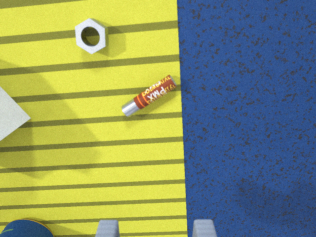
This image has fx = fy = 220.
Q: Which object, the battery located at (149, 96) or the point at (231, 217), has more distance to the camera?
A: point at (231, 217)
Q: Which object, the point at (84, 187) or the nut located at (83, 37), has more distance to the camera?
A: point at (84, 187)
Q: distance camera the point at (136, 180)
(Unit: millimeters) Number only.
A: 207
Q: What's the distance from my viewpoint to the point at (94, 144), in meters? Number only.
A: 0.193
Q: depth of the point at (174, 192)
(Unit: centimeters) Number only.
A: 21.2
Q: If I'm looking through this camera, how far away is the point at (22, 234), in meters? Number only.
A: 0.211
